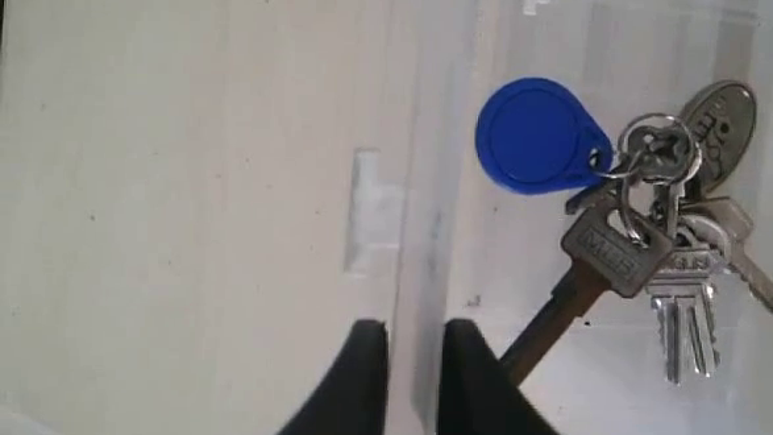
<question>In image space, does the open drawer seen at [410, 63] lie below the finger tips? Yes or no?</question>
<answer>No</answer>
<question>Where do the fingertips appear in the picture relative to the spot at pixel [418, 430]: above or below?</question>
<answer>Above</answer>
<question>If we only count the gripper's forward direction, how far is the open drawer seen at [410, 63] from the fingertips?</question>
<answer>Approximately 8.7 in</answer>
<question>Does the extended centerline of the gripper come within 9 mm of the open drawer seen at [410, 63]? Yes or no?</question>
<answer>No</answer>
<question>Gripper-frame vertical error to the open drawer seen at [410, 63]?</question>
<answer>Up: 0.8 in</answer>
